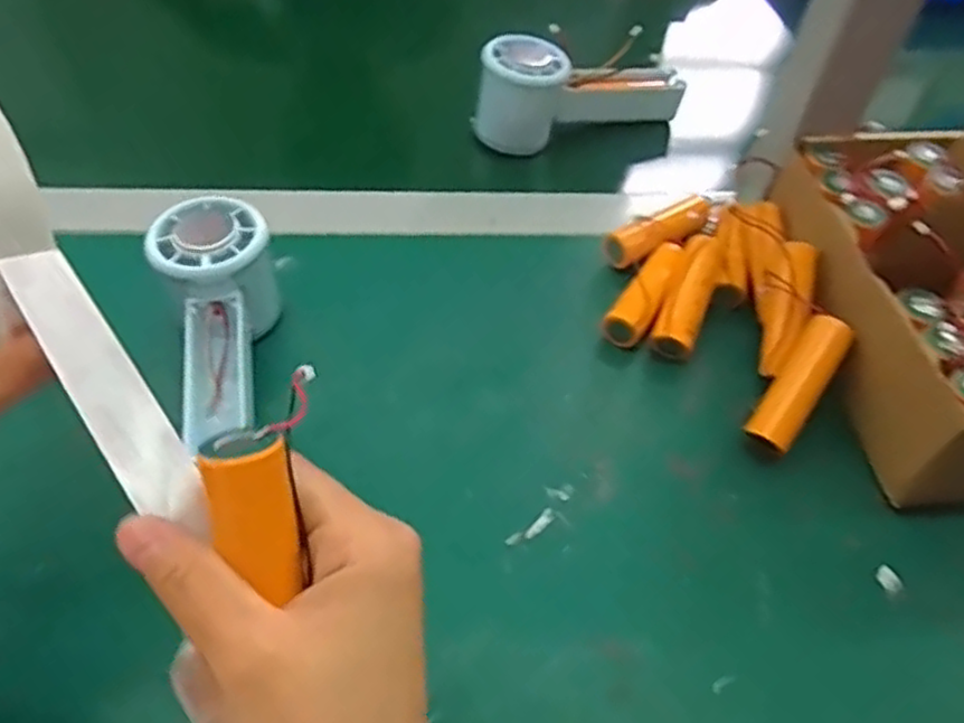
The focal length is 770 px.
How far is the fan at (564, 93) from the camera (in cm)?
53.4
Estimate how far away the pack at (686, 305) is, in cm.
42.5
